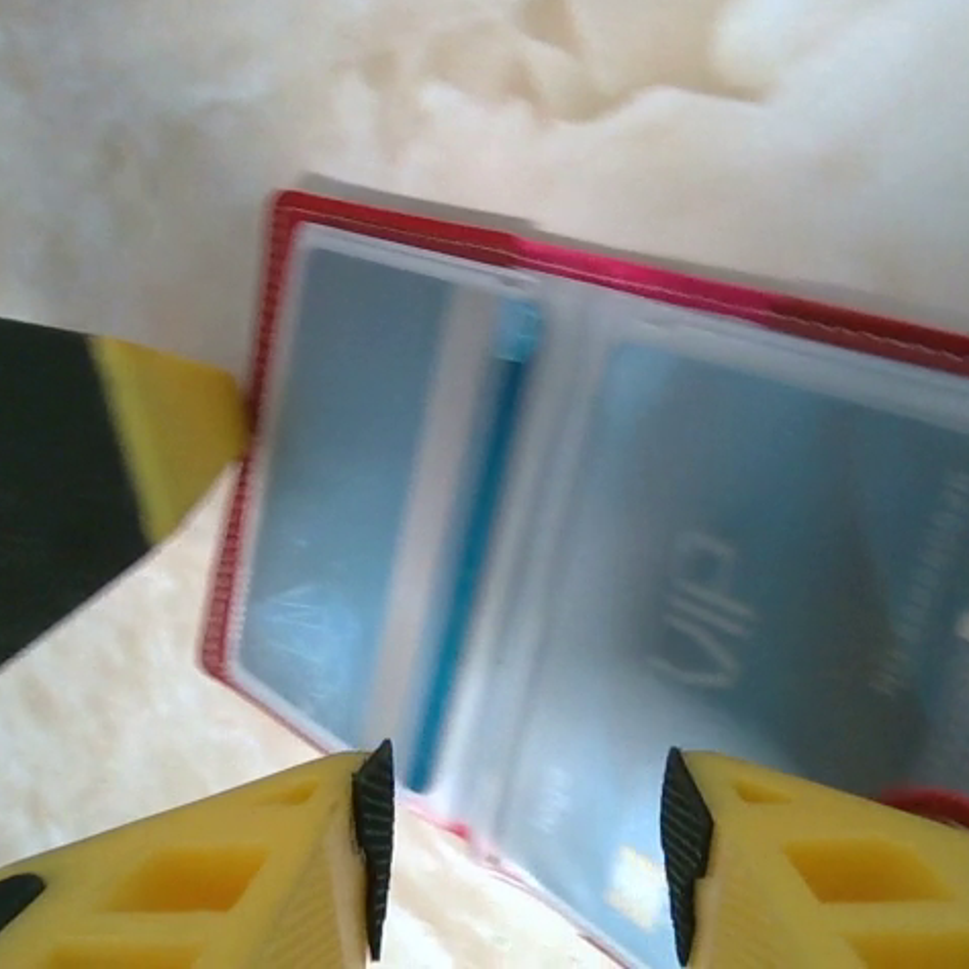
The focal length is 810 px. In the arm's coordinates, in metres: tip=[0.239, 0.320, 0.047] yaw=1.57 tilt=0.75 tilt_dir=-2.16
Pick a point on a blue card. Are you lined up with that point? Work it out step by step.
Blue card: at (798, 602)
Spot straight below the gripper: (651, 719)
Error right in the picture ≈ 0.021 m
Error up in the picture ≈ 0.020 m
Picture right, in the arm's axes = (cos(yaw), sin(yaw)) = (cos(1.57), sin(1.57)) = (0.001, 1.000)
Picture up, in the arm's axes = (-sin(yaw), cos(yaw)) = (-1.000, 0.001)
Move = error right · picture right + error up · picture up = 0.021 · (0.001, 1.000) + 0.020 · (-1.000, 0.001) = (-0.020, 0.021) m
New position = tip + move = (0.239, 0.320) + (-0.020, 0.021) = (0.219, 0.341) m
Distance to move = √((-0.020)² + 0.021²) = 0.029 m
Lined up (within 0.02 m)? 0.029 ≥ 0.02, so no
